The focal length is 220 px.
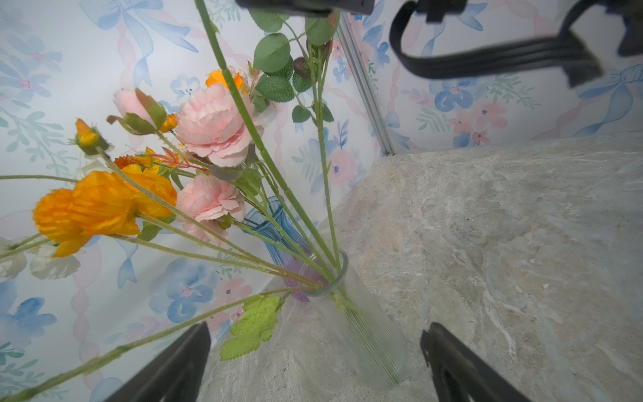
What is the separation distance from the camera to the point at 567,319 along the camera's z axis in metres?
0.280

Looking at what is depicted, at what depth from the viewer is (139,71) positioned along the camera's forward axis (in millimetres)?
472

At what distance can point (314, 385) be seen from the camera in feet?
1.227

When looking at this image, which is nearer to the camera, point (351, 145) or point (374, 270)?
point (374, 270)

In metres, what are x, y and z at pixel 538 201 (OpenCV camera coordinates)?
(0.409, -0.008, 0.413)

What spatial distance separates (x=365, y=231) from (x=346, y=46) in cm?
58.6

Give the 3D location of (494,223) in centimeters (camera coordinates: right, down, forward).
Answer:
(33.7, 3.1, 42.5)

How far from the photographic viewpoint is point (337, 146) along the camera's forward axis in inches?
31.06

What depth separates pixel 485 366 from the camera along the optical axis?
0.224ft

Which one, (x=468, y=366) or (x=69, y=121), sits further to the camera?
(x=69, y=121)

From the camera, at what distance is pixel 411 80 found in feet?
2.319

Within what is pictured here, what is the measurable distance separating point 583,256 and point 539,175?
19.5 centimetres

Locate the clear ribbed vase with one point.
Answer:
(362,323)

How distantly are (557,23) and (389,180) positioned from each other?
45.2cm

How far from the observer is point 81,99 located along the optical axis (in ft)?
1.397

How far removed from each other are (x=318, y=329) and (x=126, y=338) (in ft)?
1.373

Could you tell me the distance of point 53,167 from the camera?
41.0 cm

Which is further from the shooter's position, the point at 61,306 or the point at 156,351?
the point at 156,351
